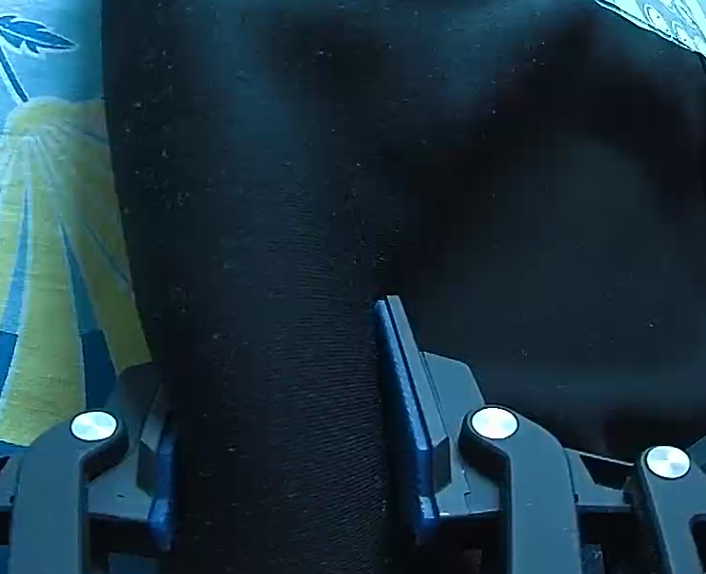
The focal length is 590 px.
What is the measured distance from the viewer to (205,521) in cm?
8.5

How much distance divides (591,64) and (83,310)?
188mm

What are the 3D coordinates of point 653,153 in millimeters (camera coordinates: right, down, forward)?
(130, -51, 222)

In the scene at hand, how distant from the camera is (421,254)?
0.503 ft

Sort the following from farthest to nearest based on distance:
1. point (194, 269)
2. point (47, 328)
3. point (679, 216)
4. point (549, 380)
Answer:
point (679, 216), point (549, 380), point (47, 328), point (194, 269)

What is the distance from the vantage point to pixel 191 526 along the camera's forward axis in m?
0.085

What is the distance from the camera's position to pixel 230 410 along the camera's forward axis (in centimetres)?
9.1

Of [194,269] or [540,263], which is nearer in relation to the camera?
[194,269]

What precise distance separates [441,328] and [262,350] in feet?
0.226

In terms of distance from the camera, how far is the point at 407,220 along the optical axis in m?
0.150

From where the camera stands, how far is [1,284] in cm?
11.7

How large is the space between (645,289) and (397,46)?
137 mm

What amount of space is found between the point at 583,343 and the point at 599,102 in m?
0.090

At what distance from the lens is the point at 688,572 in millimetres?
56

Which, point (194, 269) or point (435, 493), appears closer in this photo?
point (435, 493)

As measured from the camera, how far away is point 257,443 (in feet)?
0.296

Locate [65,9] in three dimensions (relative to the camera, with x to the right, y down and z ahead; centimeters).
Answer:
(-8.6, -8.0, 14.4)

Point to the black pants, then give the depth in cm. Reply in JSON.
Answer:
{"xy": [393, 88], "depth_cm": 14.9}
